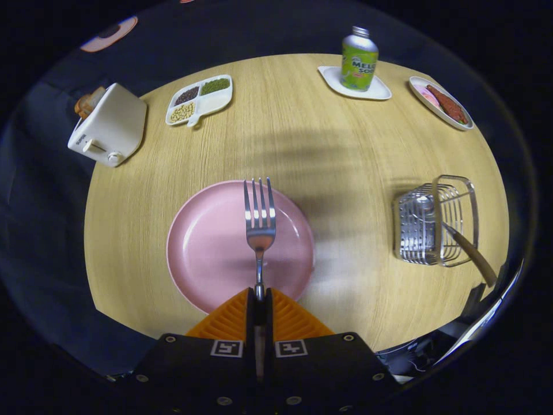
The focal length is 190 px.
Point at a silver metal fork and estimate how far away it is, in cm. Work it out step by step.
Location: (260, 222)
Edges: (246, 239), (275, 238)
Span in pixels = sqrt((275 - 246)**2 + (239 - 238)**2) = 29 px
True span ~ 2.4 cm
Distance = focal length * true span / span in pixels = 190 * 2.4 / 29 = 15.7 cm
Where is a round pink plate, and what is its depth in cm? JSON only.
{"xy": [209, 248], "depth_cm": 26.2}
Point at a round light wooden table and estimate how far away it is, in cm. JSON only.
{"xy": [291, 132], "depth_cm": 27.2}
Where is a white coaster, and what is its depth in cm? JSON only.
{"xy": [377, 93], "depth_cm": 24.1}
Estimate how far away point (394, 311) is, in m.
0.189
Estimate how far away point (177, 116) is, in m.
0.321
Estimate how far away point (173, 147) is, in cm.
32.4
